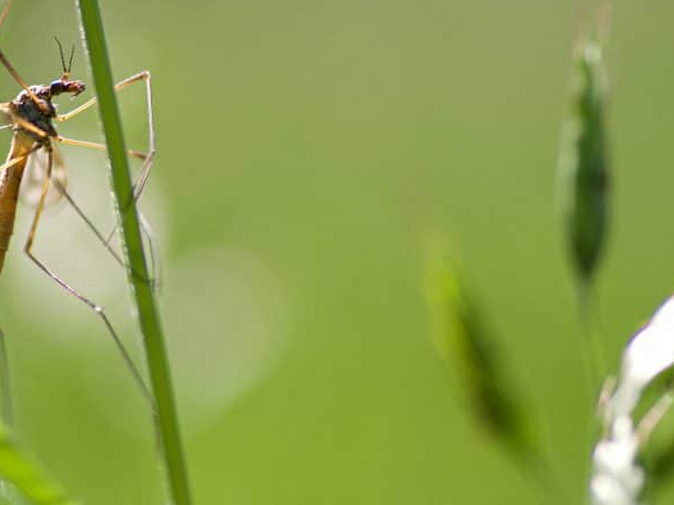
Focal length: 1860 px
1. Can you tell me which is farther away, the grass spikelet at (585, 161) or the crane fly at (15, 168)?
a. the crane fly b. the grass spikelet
a
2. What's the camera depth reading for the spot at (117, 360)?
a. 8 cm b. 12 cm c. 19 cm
c
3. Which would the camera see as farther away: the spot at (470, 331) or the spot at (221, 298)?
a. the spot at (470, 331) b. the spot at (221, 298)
b
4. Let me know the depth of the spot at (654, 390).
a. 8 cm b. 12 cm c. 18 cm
b
